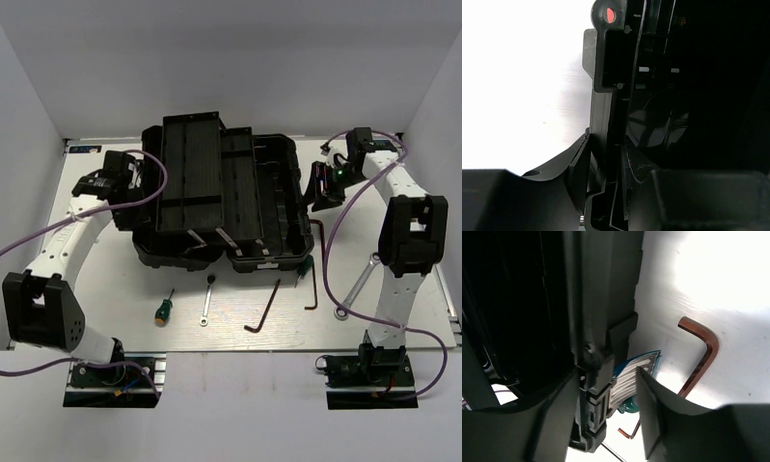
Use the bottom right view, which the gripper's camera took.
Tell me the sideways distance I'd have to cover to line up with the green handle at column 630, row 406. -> 2.7 centimeters to the right
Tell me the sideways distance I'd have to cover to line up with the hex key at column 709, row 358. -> 9.9 centimeters to the right
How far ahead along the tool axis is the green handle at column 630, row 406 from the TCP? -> 2.6 centimeters
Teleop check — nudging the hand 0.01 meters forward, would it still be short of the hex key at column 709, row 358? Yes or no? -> yes
